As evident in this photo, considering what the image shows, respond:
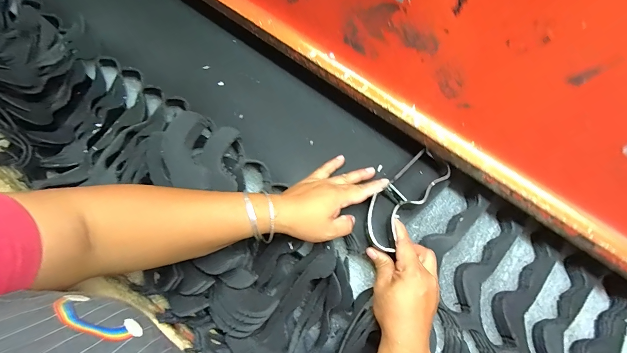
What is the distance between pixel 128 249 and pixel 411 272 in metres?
0.30

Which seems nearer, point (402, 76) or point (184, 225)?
point (184, 225)

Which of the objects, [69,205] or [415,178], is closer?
[69,205]

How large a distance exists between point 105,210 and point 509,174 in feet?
1.48

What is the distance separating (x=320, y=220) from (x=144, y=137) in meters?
0.29

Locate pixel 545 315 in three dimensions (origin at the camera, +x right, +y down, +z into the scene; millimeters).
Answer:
(307, 183, 406)

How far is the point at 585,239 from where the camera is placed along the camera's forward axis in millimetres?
361

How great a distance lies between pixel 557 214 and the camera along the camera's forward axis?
1.199 feet

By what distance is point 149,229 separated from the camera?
0.31 m

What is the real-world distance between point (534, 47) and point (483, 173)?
0.549 ft

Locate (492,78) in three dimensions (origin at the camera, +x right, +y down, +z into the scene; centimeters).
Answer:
(18.1, -9.9, 31.0)

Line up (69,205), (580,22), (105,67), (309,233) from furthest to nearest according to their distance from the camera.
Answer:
1. (105,67)
2. (309,233)
3. (69,205)
4. (580,22)

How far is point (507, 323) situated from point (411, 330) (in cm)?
14.3

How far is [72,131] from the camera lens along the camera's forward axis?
1.584 ft

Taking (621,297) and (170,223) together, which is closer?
(170,223)

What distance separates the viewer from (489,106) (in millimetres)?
343

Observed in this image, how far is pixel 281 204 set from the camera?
0.37 meters

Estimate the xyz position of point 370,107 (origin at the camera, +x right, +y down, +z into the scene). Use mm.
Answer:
(80, -97, 433)

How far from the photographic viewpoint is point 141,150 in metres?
0.45

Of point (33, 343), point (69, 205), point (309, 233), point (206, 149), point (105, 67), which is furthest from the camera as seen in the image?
point (105, 67)

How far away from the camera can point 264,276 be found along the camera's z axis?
0.41 meters

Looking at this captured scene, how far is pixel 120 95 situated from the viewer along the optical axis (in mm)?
490

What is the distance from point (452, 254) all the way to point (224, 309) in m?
0.32
